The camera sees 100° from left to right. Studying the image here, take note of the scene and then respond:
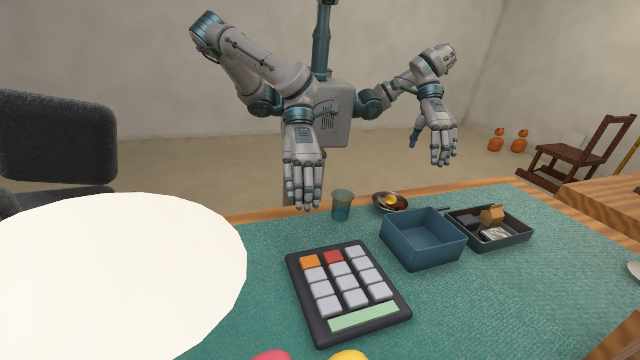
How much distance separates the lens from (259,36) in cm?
301.5

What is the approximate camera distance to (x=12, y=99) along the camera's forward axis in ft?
3.045

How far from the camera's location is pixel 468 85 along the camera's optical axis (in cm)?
441.8

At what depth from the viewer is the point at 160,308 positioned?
11.5cm

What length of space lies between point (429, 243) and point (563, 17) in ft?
13.878

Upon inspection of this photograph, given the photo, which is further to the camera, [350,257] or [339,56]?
[339,56]

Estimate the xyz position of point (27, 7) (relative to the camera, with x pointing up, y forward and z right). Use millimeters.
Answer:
(1459, 2298, -2473)

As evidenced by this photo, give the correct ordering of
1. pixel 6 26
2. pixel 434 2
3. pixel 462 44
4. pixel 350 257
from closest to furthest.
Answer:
pixel 350 257
pixel 6 26
pixel 434 2
pixel 462 44

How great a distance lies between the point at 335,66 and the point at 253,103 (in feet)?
9.348

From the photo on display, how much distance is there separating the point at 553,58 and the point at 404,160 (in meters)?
2.341

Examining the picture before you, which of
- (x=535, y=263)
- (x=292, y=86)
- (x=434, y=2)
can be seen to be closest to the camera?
(x=292, y=86)

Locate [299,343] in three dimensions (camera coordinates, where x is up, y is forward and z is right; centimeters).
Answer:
(-30.4, 50.6, -3.8)

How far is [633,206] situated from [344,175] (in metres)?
1.970

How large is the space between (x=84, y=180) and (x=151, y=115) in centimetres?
222.9

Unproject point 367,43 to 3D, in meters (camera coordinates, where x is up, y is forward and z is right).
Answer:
(1.751, 3.485, 0.609)

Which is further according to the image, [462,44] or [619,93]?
[462,44]

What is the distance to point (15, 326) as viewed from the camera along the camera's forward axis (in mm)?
95

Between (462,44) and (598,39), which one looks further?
(462,44)

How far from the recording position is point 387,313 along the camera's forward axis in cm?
54.4

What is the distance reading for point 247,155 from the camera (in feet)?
9.806

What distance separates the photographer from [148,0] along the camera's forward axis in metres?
2.545

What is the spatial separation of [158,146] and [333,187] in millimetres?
1998

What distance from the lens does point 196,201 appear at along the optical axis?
2.181 metres
